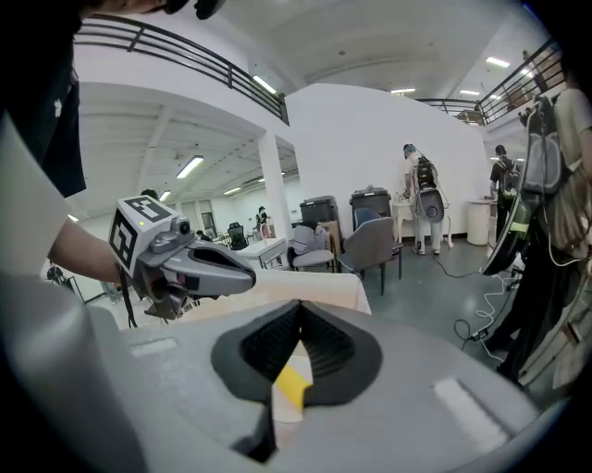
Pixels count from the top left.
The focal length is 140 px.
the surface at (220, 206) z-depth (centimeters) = 523
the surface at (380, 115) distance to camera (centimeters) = 195
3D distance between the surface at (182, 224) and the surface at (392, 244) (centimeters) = 126
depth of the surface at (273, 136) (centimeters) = 213
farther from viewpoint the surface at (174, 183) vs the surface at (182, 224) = surface at (174, 183)
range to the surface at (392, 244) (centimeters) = 102
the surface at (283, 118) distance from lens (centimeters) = 272
